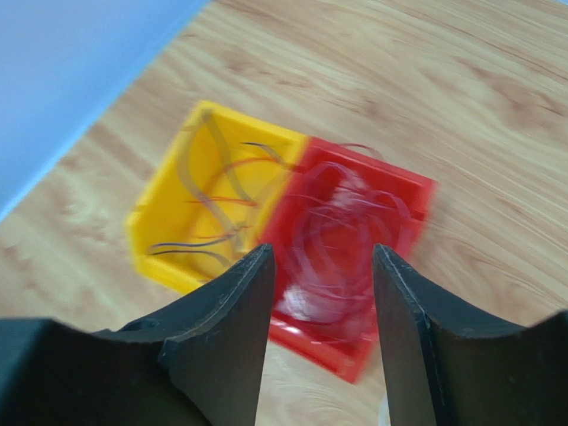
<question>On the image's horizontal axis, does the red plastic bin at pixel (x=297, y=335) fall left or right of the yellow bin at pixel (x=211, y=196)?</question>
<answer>right</answer>
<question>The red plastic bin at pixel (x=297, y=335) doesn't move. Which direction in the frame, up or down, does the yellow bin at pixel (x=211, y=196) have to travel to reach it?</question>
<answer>down</answer>
